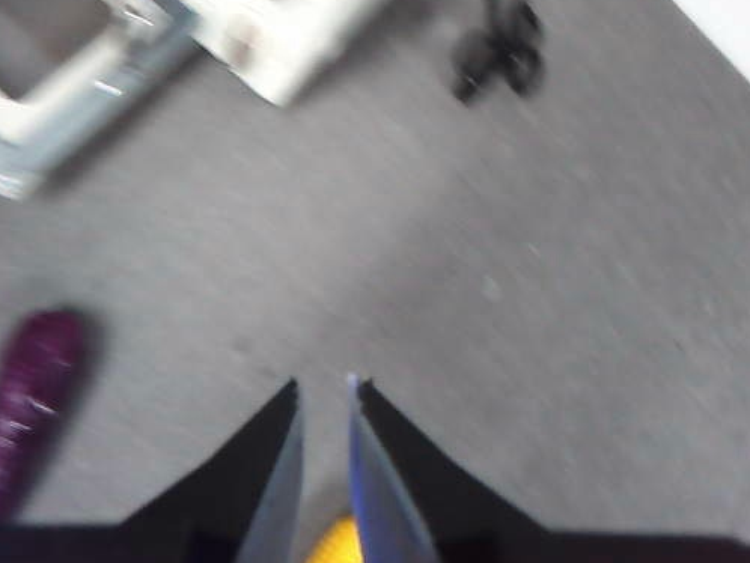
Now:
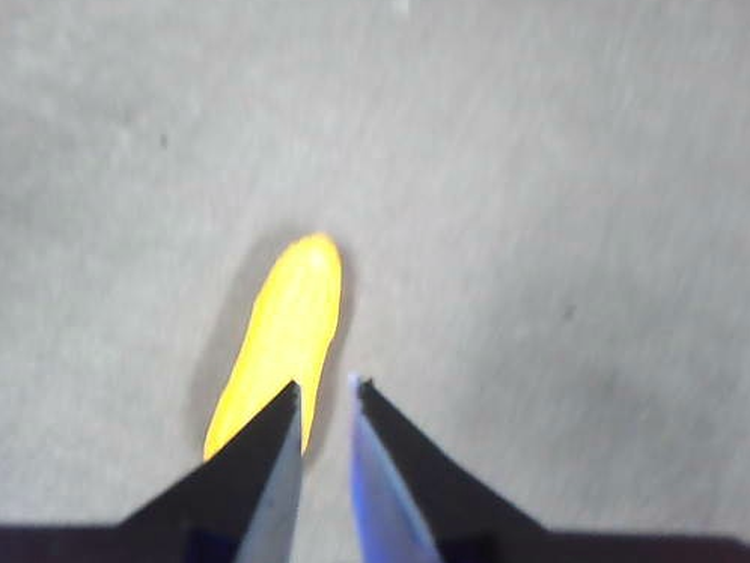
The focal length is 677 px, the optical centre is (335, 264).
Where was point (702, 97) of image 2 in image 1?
[681, 443]
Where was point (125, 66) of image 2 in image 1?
[259, 292]
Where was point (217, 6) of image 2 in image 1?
[347, 251]
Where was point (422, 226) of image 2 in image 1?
hidden
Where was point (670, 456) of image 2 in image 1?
out of view
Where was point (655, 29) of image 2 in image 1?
[668, 372]
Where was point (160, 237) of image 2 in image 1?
hidden
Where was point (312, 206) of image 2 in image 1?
hidden
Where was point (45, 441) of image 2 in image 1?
out of view
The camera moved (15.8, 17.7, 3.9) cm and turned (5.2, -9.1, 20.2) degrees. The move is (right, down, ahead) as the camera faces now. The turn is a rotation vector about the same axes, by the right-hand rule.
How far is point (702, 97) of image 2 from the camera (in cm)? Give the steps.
In image 1: (681, 443)
Lens distortion: small
Corrected for the turn = (681, 443) rotated by (-5.2, 9.1, -20.2) degrees = (898, 363)
Parallax in y = 363 - 97 = 266 px
Pixels from centre = 363 - 264 = 99 px
Depth = (focal length * move down - pixels from centre * move ahead) / parallax = (677 * 17.7 - 99 * 3.9) / 266 = (11982.9 - 386.1) / 266 = 11596.8 / 266 = 43.6 cm
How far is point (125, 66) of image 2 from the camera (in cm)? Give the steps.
In image 1: (259, 292)
Lens distortion: small
Corrected for the turn = (259, 292) rotated by (-5.2, 9.1, -20.2) degrees = (390, 358)
Parallax in y = 358 - 66 = 292 px
Pixels from centre = 358 - 264 = 94 px
Depth = (focal length * move down - pixels from centre * move ahead) / parallax = (677 * 17.7 - 94 * 3.9) / 292 = (11982.9 - 366.6) / 292 = 11616.3 / 292 = 39.8 cm
